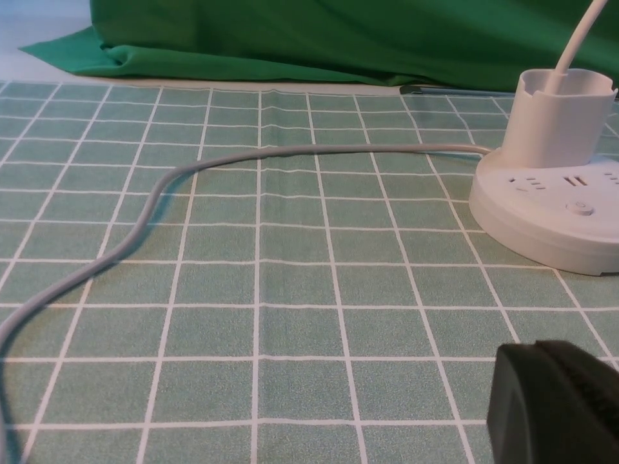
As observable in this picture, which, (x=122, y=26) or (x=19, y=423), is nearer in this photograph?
(x=19, y=423)

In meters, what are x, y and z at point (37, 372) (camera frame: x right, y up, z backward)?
(-0.139, -0.072, -0.301)

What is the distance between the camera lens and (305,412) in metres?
0.287

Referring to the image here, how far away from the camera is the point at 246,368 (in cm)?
30.9

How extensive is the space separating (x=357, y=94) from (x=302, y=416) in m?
0.403

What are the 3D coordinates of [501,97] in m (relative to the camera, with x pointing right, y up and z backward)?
(0.200, 0.140, -0.609)

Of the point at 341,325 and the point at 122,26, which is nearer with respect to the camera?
the point at 341,325

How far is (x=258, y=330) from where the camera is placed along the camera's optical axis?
1.088 feet

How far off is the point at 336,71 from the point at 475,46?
142 mm

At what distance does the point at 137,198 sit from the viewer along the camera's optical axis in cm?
43.4

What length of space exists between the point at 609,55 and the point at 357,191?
0.319 metres

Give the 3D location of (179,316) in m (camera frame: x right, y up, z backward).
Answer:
(-0.075, -0.049, -0.337)

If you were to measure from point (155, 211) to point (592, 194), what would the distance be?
0.992ft

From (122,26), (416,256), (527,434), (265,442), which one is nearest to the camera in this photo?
(527,434)

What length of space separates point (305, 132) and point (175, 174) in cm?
13.5

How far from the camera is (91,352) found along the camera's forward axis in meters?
0.313

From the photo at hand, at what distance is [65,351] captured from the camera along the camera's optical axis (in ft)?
1.026

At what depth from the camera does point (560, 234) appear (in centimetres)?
36.6

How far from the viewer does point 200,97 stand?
584 mm

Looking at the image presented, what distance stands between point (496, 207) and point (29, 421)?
1.001 feet

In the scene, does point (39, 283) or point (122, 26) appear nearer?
point (39, 283)

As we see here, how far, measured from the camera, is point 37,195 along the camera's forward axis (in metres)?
0.431

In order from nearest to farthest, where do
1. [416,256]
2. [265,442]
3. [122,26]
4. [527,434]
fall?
1. [527,434]
2. [265,442]
3. [416,256]
4. [122,26]
